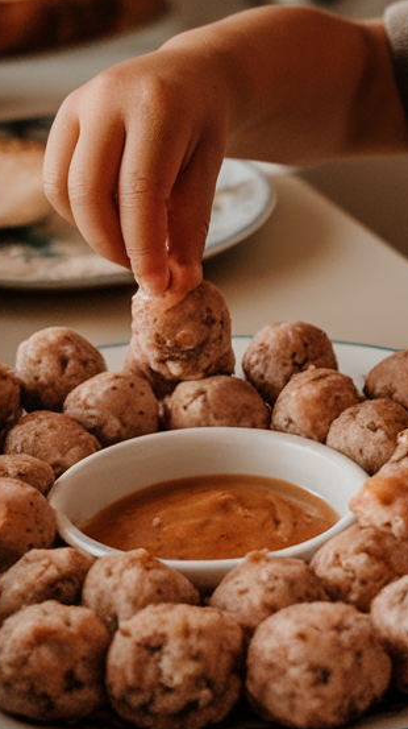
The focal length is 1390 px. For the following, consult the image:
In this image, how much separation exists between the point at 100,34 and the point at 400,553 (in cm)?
132

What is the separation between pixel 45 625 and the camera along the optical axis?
0.48m

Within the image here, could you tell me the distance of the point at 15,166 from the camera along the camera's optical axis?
3.53 ft

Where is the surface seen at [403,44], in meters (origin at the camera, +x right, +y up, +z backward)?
(0.15, 0.24, -1.02)

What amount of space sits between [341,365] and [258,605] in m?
0.29

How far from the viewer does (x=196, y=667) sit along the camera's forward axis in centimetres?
47

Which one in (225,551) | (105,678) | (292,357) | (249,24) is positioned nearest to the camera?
(105,678)

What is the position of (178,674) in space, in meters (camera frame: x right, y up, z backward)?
(-0.01, -0.10, -0.46)

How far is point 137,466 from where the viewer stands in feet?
2.05

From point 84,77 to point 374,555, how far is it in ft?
3.51

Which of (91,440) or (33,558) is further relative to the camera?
(91,440)

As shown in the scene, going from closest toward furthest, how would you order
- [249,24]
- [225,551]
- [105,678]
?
[105,678]
[225,551]
[249,24]

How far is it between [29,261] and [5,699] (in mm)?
527

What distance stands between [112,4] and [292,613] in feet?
4.52

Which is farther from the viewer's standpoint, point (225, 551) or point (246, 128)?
point (246, 128)

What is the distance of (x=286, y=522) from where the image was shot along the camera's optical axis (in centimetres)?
60

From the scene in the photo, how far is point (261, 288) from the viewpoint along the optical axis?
3.14ft

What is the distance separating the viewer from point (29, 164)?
1.09 metres

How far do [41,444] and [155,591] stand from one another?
0.48 ft

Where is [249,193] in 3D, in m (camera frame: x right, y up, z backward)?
(0.03, 0.13, -1.07)

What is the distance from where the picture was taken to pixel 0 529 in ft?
1.77

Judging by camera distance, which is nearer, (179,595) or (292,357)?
(179,595)

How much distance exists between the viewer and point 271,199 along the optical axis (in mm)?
1043
